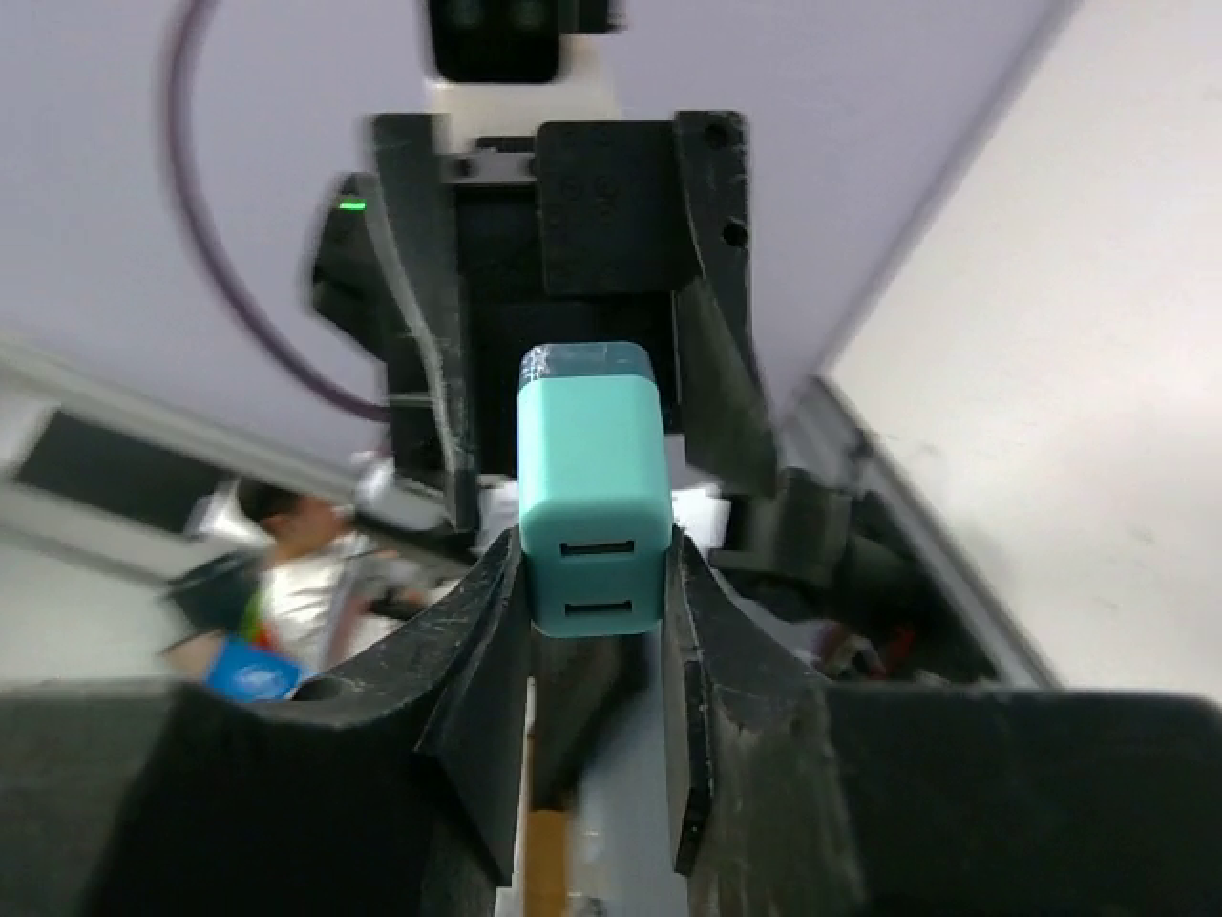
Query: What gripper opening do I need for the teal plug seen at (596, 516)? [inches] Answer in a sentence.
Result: The span of the teal plug seen at (596, 516) from edge to edge is 1.0 in.
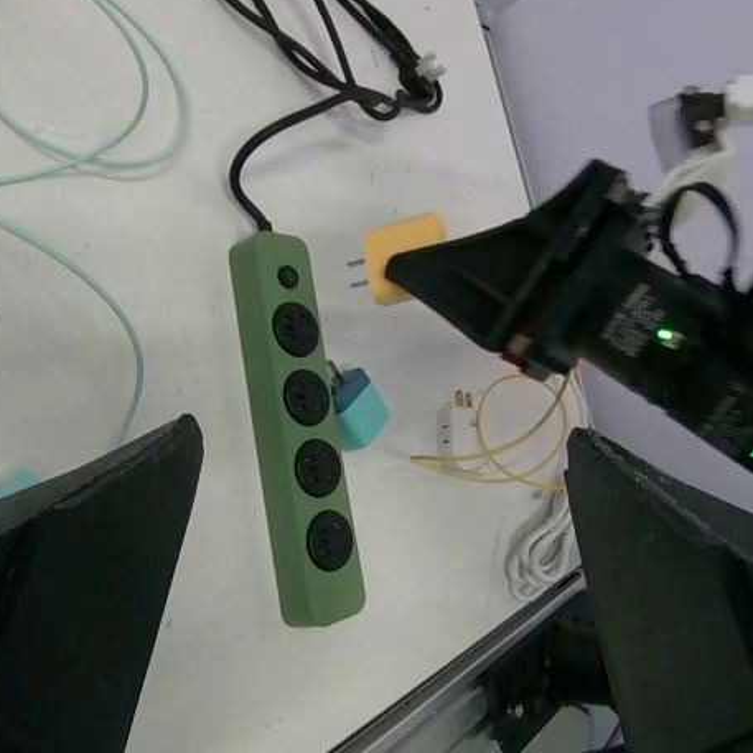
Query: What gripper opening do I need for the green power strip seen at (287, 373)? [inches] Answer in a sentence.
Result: The span of the green power strip seen at (287, 373) from edge to edge is 2.0 in.
